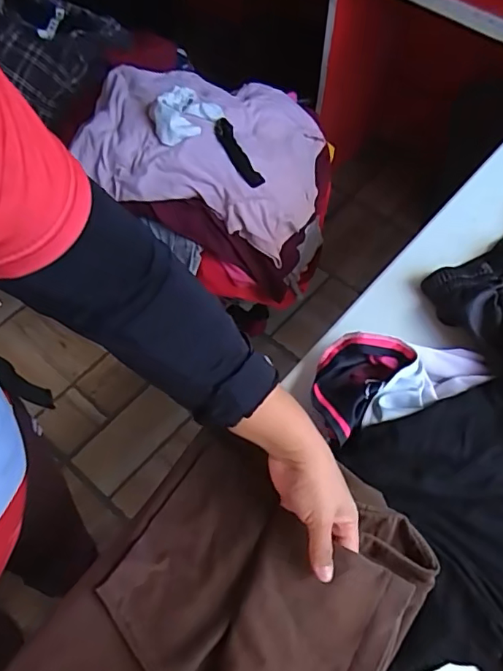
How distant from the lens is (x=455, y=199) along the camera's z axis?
740 millimetres

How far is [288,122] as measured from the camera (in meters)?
1.120

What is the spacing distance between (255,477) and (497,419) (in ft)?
0.844

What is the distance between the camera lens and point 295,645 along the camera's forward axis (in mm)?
443

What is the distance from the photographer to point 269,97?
3.691 feet

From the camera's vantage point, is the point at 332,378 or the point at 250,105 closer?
the point at 332,378

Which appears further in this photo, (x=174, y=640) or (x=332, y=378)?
(x=332, y=378)

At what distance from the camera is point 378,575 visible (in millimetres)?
469

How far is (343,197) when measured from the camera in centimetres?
159.9

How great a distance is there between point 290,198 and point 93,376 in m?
0.712

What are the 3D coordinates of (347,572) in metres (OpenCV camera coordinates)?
(0.086, 0.214, 0.463)

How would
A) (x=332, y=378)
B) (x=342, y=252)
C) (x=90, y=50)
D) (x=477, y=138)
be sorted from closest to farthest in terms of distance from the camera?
1. (x=332, y=378)
2. (x=90, y=50)
3. (x=477, y=138)
4. (x=342, y=252)

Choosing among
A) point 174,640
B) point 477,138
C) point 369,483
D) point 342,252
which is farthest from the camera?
point 342,252

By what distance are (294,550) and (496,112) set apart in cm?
125.1

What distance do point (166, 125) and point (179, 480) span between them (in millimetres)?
686

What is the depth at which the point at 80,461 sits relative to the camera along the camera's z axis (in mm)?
1268

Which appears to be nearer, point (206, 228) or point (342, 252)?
point (206, 228)

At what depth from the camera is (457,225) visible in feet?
2.458

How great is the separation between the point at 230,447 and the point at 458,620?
26.2cm

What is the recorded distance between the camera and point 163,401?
1340 millimetres

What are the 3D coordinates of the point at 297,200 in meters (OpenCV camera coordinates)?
(0.091, -0.266, 1.038)

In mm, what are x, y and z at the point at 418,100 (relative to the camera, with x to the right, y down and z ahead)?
(463, -650, 1459)

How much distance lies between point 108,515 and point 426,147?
1319 millimetres
